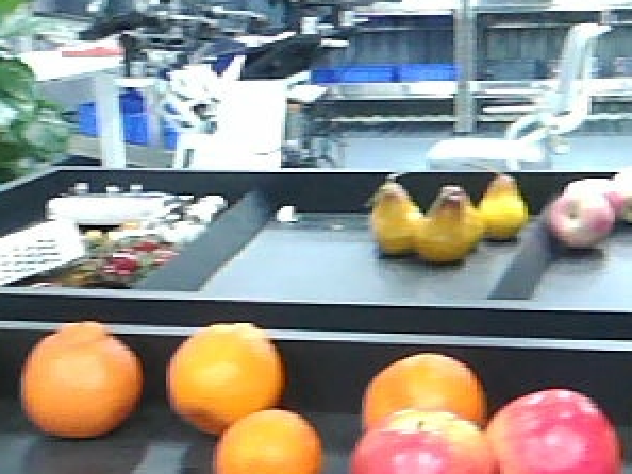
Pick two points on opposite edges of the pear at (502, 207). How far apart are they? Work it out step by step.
Physical size ~ 8.9 cm
Endpoints: (494, 177), (511, 236)
Apparent size = sqrt((511 - 494)**2 + (236 - 177)**2) = 61 px
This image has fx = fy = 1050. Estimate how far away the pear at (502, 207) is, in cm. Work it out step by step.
Depth = focal length * physical size / apparent size = 1050 * 8.9 / 61 = 153.2 cm
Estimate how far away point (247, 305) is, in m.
1.021
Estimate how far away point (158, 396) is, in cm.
94.9
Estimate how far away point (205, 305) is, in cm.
103.0
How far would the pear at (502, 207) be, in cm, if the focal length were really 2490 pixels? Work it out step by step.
Depth = focal length * physical size / apparent size = 2490 * 8.9 / 61 = 363.3 cm
